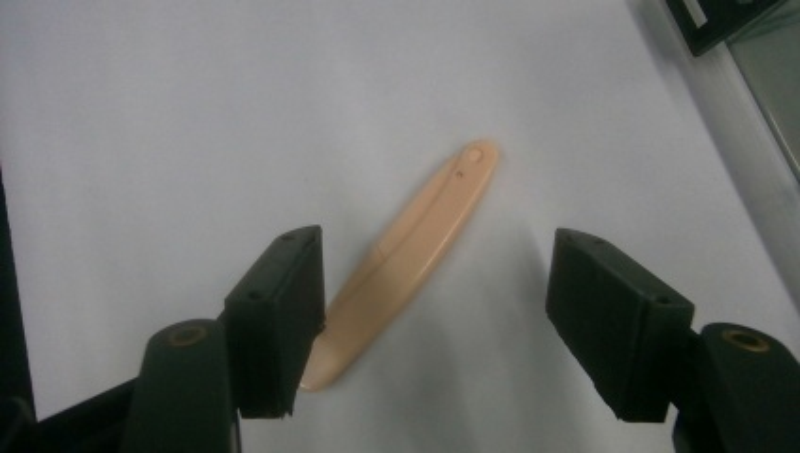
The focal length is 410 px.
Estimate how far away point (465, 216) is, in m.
0.109
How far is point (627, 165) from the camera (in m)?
0.117
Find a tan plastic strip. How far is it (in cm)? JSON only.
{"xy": [400, 259], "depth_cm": 11.0}
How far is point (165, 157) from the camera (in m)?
0.125
